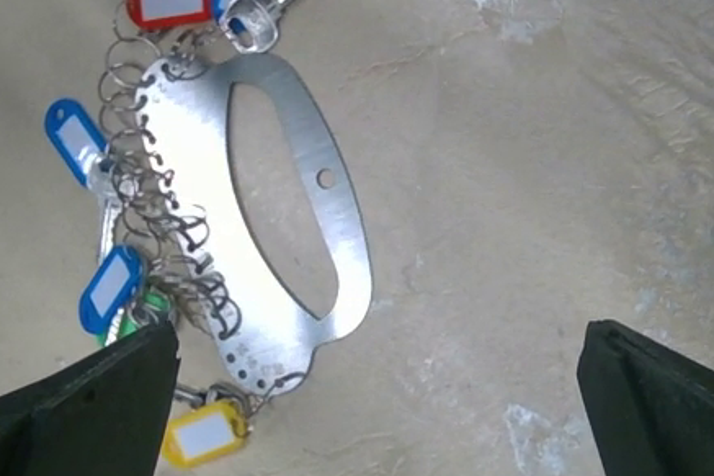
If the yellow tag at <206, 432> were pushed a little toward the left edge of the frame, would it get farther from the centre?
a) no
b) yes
b
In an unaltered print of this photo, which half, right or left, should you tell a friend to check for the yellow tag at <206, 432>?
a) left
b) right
a
